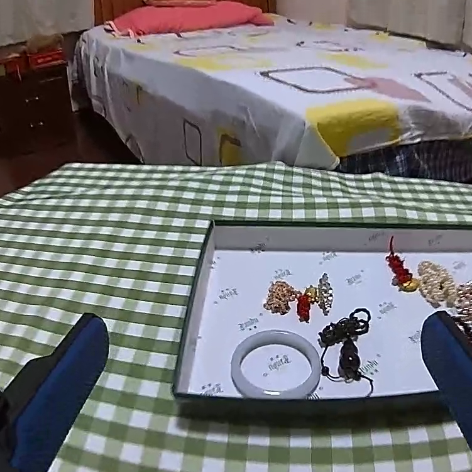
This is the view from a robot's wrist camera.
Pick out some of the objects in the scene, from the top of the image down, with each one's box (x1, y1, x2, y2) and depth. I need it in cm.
- red pillow: [106, 1, 273, 36], 187.2 cm
- red beaded bracelet: [386, 236, 419, 292], 36.9 cm
- black cord necklace: [319, 308, 374, 397], 31.0 cm
- white jade bangle: [231, 330, 322, 400], 26.6 cm

